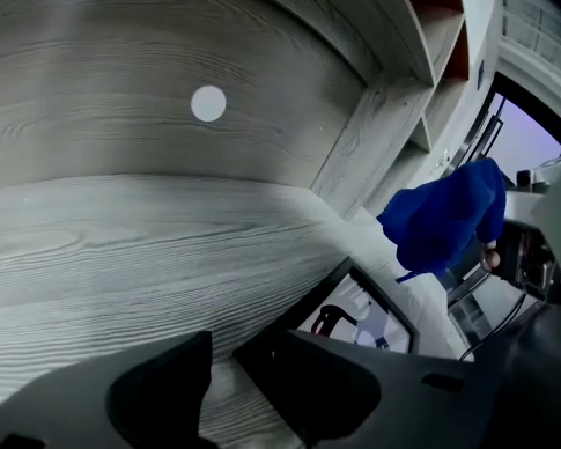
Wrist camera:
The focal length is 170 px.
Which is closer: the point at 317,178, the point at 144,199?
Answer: the point at 144,199
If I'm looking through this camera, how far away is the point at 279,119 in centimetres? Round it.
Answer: approx. 29 centimeters
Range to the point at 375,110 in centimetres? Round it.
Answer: approx. 33 centimeters
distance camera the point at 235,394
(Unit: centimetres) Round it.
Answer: approx. 7 centimeters
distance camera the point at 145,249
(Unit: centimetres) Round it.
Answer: approx. 12 centimeters
